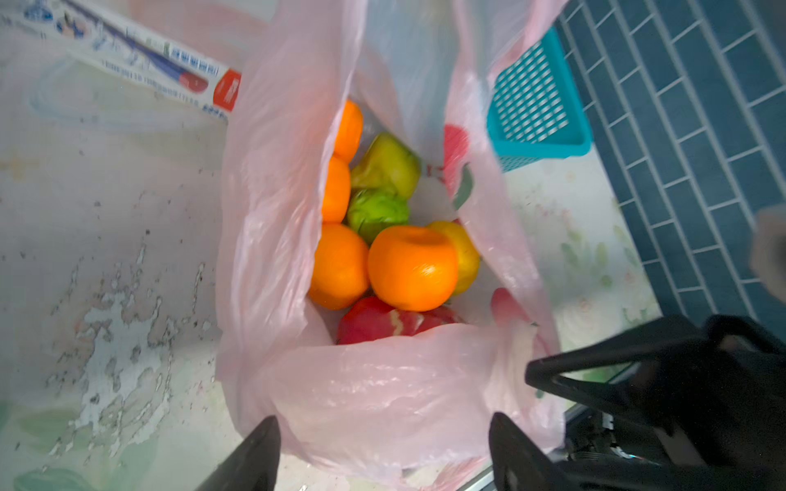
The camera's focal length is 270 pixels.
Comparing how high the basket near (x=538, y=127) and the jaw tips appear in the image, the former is higher.
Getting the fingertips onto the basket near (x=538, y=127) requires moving 23.2 centimeters right, 8.0 centimeters up and 37.7 centimeters forward.
